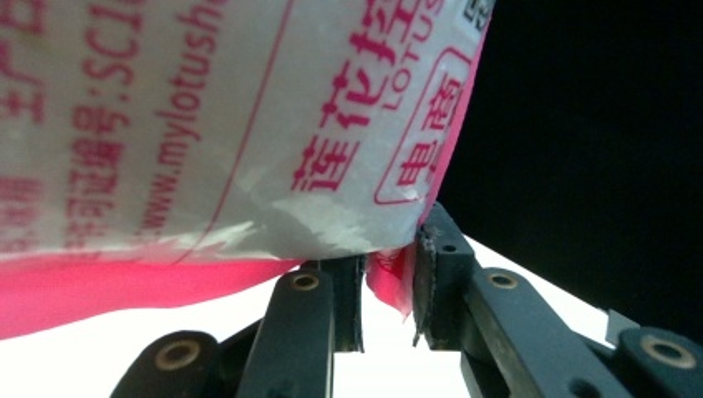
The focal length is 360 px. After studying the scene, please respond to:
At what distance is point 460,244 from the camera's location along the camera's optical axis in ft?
0.260

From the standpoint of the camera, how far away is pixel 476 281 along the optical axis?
7.2 cm

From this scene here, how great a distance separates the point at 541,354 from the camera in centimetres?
5.3

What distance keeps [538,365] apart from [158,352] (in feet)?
0.191

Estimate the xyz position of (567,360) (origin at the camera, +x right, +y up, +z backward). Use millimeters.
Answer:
(31, -23, -52)

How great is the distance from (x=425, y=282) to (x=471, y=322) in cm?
1.2

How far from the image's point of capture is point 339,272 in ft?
0.263

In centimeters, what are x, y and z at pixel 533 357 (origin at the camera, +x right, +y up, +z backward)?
(2.7, -2.3, -5.3)

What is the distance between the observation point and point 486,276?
0.243ft

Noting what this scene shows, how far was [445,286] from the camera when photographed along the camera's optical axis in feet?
0.252

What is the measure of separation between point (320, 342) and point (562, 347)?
3.7cm

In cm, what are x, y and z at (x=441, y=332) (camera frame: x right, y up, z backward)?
(2.0, -3.0, -8.1)

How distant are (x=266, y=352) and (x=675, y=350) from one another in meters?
0.065

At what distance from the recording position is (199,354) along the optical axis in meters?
0.057

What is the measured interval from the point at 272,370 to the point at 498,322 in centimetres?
3.7

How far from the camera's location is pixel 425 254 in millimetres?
79

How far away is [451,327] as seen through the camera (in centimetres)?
8.1
